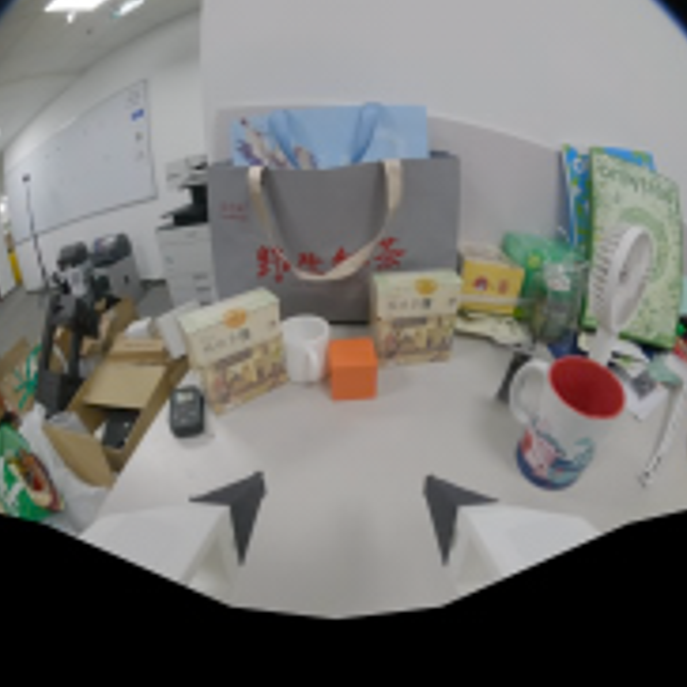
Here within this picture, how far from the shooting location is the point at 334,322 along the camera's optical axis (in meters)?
0.501

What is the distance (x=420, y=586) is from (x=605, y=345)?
28.7cm

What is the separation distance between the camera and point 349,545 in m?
0.217

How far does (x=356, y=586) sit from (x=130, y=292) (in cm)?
315.6

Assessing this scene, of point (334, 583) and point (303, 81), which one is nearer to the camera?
point (334, 583)

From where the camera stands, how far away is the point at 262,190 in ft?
1.065

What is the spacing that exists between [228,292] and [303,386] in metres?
0.190

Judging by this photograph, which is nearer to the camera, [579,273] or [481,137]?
[579,273]

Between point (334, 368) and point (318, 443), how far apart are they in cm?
7.8

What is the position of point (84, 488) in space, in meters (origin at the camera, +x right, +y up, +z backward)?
(-0.645, -0.383, -0.569)

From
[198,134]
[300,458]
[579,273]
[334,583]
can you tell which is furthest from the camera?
[198,134]

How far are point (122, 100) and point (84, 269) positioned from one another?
1758mm

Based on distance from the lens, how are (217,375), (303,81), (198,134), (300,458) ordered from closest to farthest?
1. (300,458)
2. (217,375)
3. (303,81)
4. (198,134)

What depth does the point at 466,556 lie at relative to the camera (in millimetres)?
79

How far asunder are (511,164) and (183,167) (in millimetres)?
1799

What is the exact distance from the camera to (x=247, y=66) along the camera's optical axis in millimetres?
368

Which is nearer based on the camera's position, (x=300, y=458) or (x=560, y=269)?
(x=300, y=458)

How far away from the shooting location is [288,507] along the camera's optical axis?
0.247m

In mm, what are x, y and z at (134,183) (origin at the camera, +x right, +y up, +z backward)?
(-1996, 1499, -2389)

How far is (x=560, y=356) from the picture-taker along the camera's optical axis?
39.2cm

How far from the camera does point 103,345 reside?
4.918 ft

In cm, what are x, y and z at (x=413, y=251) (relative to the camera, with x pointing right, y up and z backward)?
(8.7, 11.4, -39.1)

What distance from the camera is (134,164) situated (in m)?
2.284
